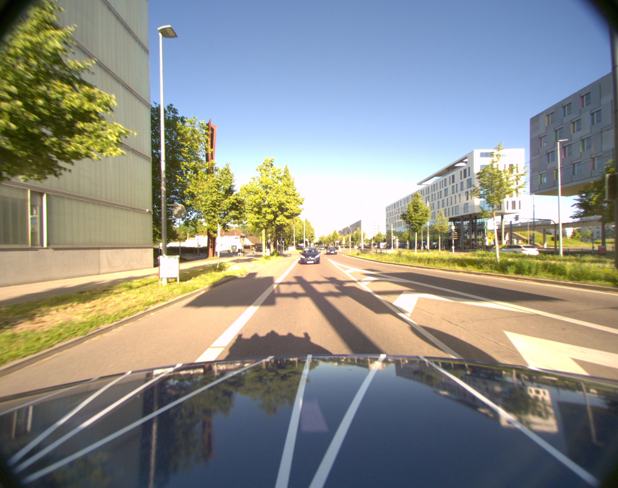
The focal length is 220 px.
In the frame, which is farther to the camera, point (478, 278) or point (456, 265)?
point (456, 265)

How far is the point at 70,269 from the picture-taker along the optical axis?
9698 millimetres

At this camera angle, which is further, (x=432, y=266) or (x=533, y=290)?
(x=432, y=266)

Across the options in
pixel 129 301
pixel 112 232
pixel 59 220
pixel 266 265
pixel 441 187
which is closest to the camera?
pixel 129 301

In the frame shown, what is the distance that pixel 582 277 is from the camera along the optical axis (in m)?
7.23

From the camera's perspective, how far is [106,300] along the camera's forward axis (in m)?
6.70

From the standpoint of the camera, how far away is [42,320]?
5.01 metres

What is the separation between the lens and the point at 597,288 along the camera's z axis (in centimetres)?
630

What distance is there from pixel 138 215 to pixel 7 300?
829cm

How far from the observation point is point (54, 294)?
740cm

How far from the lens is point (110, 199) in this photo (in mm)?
11806

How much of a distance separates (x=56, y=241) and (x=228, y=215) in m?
7.55

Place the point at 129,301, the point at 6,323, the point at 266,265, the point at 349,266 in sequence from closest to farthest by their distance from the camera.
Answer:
the point at 6,323 < the point at 129,301 < the point at 349,266 < the point at 266,265

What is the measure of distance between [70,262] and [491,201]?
69.6ft

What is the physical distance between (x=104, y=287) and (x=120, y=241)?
493 cm

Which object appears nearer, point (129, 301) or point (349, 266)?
point (129, 301)

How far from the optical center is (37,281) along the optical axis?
28.0ft

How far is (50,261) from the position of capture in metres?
8.98

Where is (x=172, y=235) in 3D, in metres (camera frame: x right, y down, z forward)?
(-13.42, -1.04, 21.11)

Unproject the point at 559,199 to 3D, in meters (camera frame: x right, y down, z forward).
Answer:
(21.23, -4.03, 18.49)

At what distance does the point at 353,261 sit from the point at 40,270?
20.1 meters

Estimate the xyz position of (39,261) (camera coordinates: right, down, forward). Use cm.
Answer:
(-1075, 60, 863)

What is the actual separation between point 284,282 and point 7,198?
10527mm
